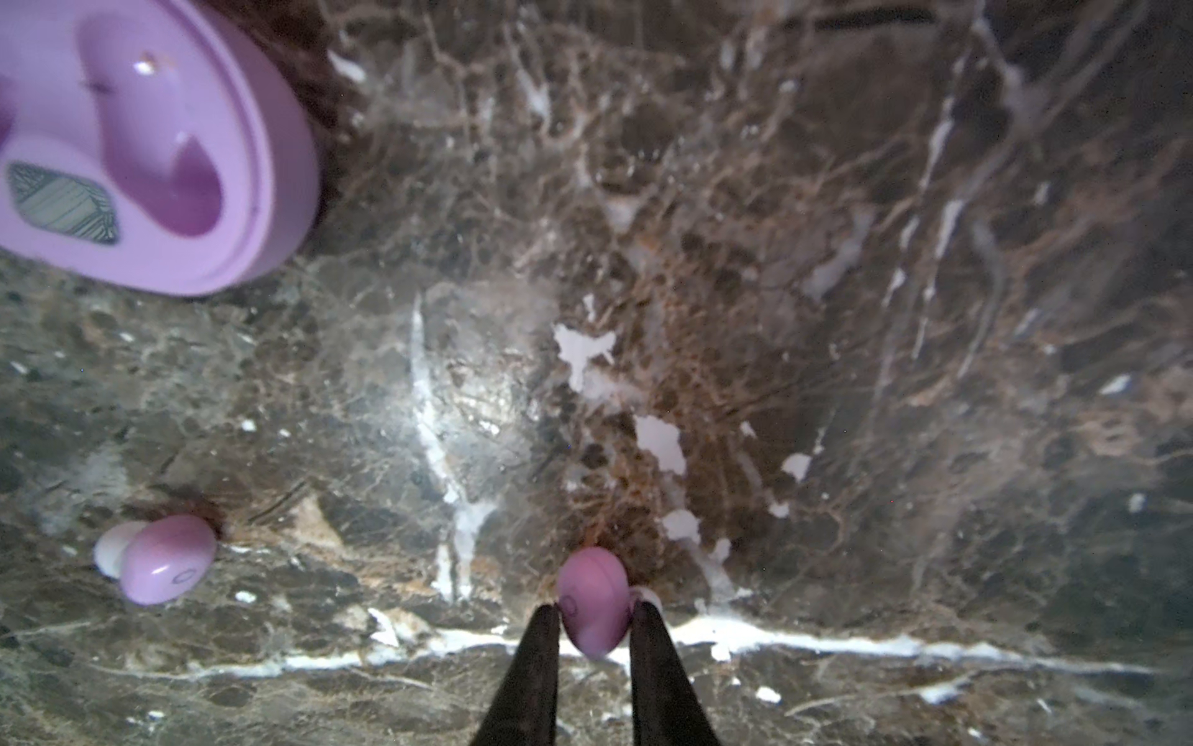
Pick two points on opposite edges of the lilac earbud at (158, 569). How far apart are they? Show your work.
Actual span ≈ 1.8 cm
Edge pixels: (151, 523), (163, 602)
Apparent span = √((163 − 151)² + (602 − 523)²) = 80 px
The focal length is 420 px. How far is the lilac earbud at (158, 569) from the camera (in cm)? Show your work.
Distance from the camera = focal length × actual span ÷ apparent span = 420 × 1.8 ÷ 80 = 9.4 cm
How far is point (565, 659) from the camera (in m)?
0.113
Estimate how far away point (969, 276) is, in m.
0.072
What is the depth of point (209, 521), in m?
0.106
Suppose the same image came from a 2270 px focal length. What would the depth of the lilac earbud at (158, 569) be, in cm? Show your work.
Distance from the camera = focal length × actual span ÷ apparent span = 2270 × 1.8 ÷ 80 = 51.1 cm
